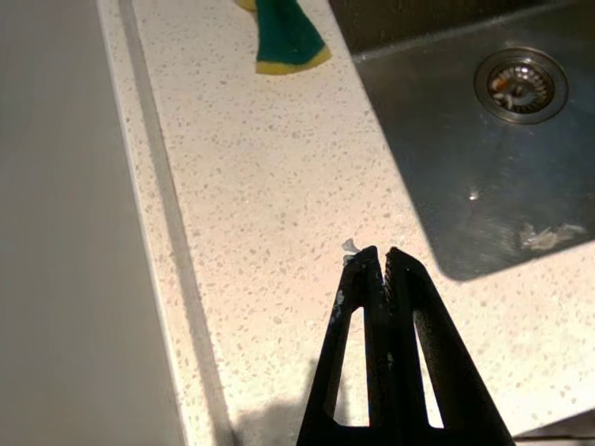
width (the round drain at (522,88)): 4.5 inches
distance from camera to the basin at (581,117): 24.6 inches
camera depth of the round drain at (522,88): 25.4 inches
